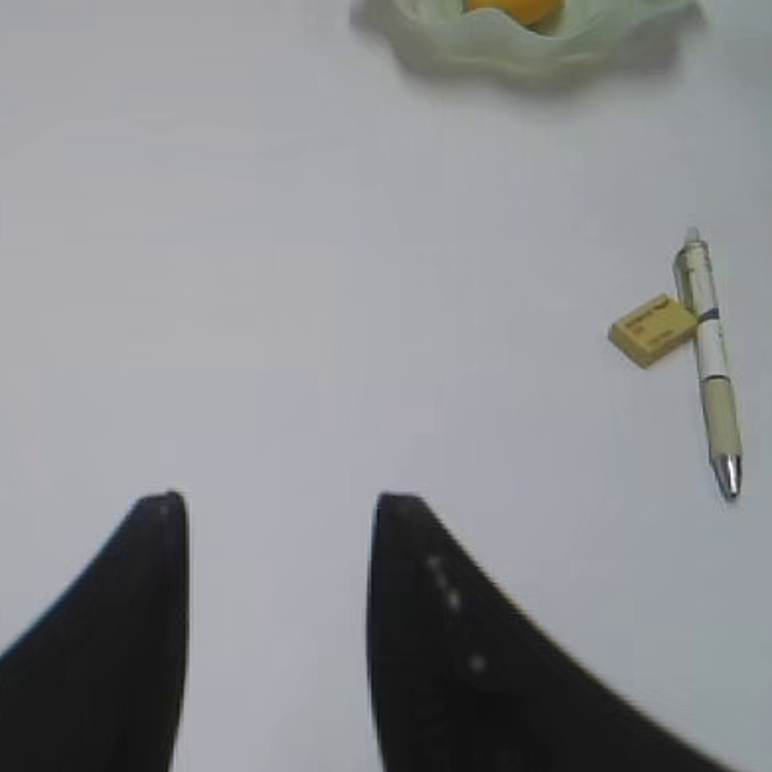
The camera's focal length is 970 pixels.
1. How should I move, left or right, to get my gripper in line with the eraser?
right
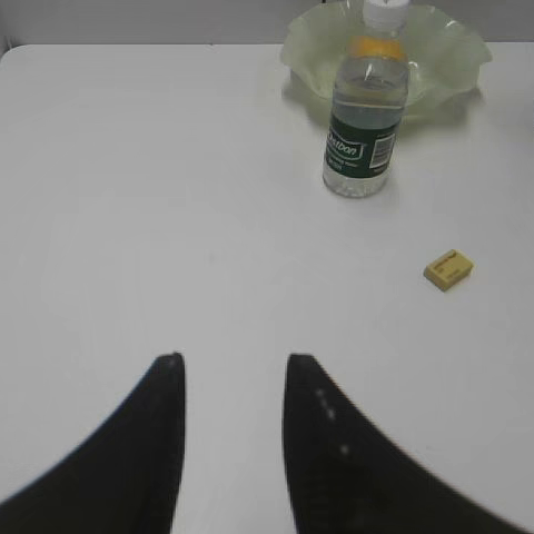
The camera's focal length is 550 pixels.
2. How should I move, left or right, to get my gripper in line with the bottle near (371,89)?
right
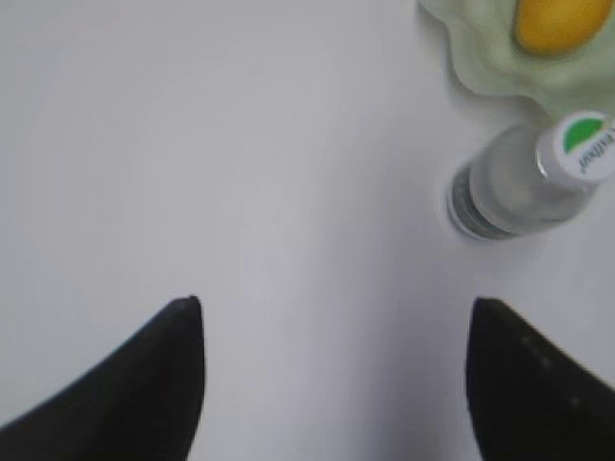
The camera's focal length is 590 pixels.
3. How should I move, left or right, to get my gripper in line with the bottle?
right
